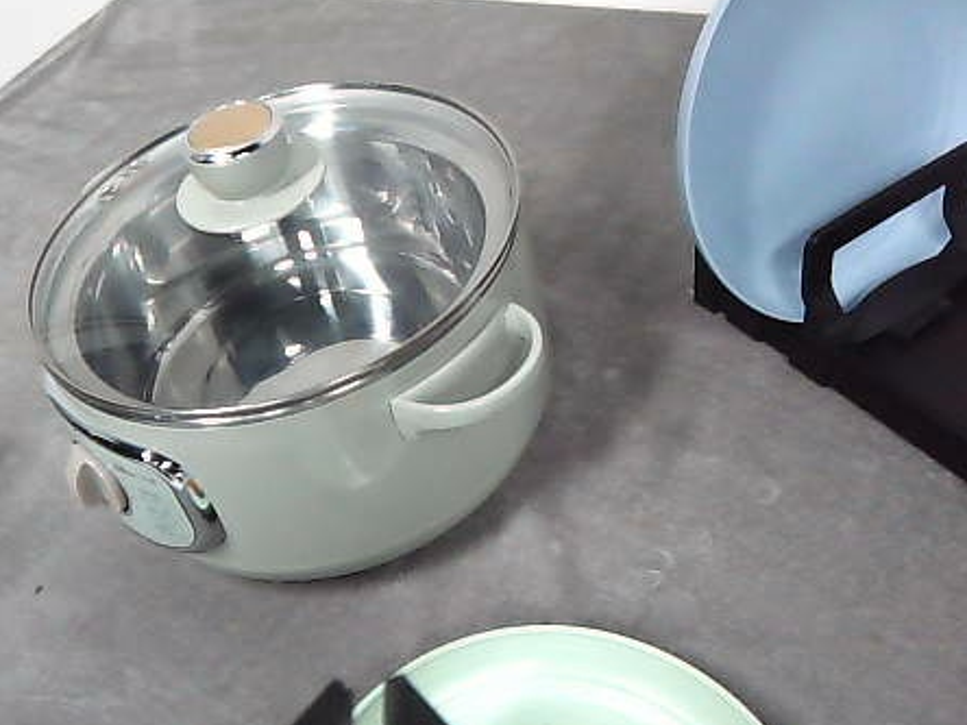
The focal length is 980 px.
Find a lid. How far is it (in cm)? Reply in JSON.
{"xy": [290, 244], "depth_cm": 55.9}
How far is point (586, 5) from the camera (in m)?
0.801
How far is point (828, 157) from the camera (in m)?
0.501
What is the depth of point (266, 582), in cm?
51.0
